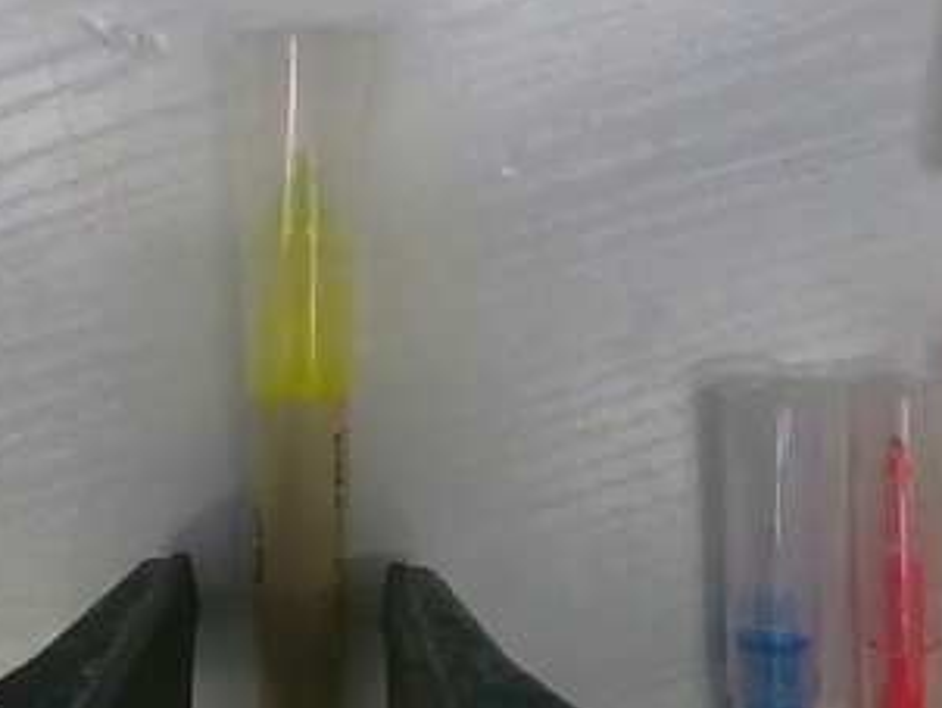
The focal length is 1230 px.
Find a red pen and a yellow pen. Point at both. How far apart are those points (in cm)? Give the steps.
Red pen: at (899, 575), depth ≈ 14.9 cm
Yellow pen: at (310, 76), depth ≈ 13.1 cm
Gap in the image plane ≈ 9.1 cm
Depth gap = 14.9 - 13.1 = 1.8 cm
Straight-line distance = √(gap in the image plane² + depth gap²) = √(9.1² + 1.8²) = 9.3 cm
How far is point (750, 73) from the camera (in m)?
0.132
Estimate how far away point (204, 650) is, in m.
0.152
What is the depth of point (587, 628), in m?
0.152
